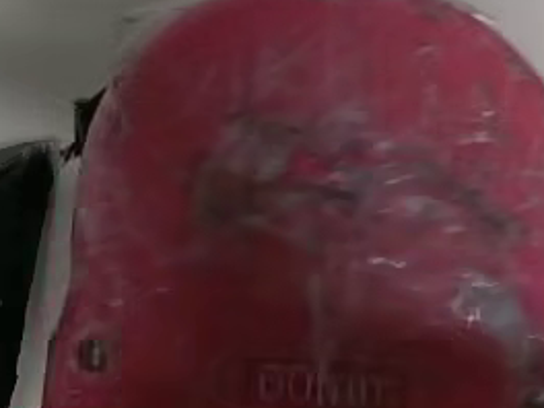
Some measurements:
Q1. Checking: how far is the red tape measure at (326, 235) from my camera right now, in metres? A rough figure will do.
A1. The depth is 0.08 metres.

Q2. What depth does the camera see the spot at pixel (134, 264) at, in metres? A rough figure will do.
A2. It's 0.08 metres away.

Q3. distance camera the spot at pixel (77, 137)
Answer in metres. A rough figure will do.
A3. 0.10 metres.

